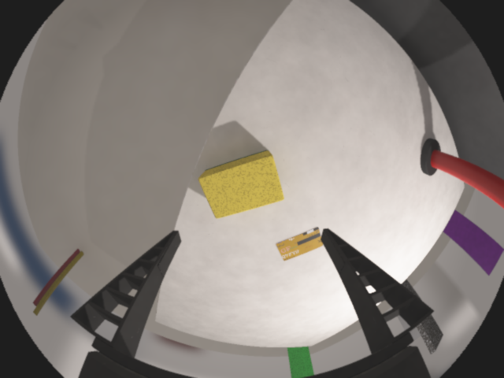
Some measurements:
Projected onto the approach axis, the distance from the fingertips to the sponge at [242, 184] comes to 10.2 cm.
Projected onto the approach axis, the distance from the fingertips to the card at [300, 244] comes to 14.1 cm.
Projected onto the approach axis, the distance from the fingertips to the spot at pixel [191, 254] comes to 14.1 cm.
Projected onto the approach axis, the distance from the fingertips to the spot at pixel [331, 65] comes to 14.2 cm.
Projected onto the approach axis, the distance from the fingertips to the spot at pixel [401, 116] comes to 14.3 cm.
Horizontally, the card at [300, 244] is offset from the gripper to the right.
